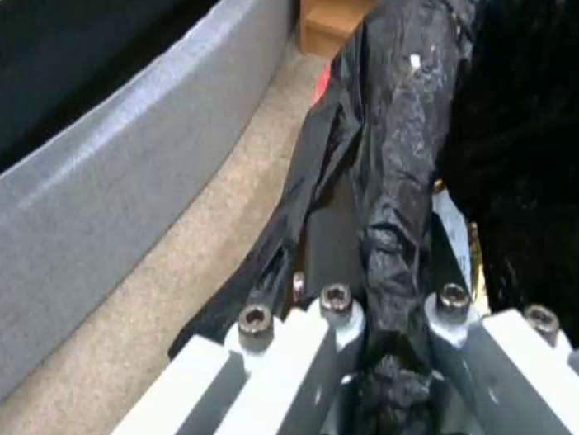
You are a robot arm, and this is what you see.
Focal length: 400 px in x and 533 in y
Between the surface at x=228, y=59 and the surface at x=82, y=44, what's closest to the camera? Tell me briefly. It looks like the surface at x=82, y=44 is nearer.
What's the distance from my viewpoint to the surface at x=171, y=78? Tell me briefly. It's 56.9 centimetres away.
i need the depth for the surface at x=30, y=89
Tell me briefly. Around 45.2 centimetres.
